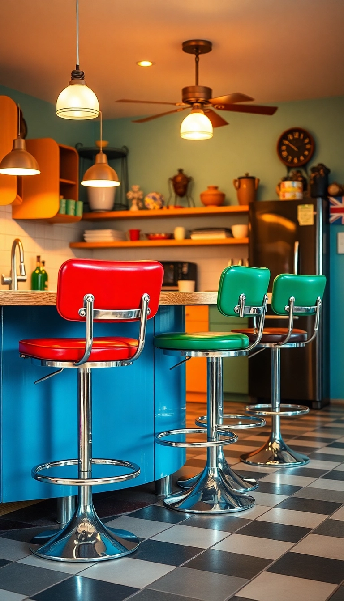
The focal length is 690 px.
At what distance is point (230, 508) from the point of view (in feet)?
9.41

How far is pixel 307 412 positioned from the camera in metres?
3.78

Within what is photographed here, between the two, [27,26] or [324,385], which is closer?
[27,26]

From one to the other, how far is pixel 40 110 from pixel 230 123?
1753 millimetres

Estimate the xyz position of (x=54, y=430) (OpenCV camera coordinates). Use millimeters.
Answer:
(-455, 506, 2670)

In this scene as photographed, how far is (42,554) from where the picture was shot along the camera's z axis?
2328 millimetres

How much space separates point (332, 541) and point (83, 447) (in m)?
0.96

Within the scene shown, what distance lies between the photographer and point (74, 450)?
2730mm

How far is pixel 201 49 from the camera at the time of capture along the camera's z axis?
15.9ft

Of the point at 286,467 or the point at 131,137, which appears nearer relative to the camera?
the point at 286,467

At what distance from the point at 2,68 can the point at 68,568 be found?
4.26 metres

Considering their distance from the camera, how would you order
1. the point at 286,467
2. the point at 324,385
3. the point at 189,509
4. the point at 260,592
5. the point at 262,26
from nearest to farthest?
the point at 260,592 < the point at 189,509 < the point at 286,467 < the point at 262,26 < the point at 324,385

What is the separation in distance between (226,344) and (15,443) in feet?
3.01

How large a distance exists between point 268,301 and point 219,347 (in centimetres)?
183

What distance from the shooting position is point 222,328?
5.99 metres

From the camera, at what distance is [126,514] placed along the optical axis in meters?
2.83

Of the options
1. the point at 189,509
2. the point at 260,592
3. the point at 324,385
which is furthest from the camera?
the point at 324,385

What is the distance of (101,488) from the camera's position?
9.00 ft

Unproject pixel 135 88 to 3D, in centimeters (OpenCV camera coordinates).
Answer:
(-32, -182, 589)

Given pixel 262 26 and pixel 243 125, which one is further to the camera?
pixel 243 125

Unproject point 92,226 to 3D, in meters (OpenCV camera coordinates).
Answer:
(-0.83, -0.77, 7.14)

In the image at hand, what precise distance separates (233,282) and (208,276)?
373 cm

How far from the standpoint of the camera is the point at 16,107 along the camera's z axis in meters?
5.27
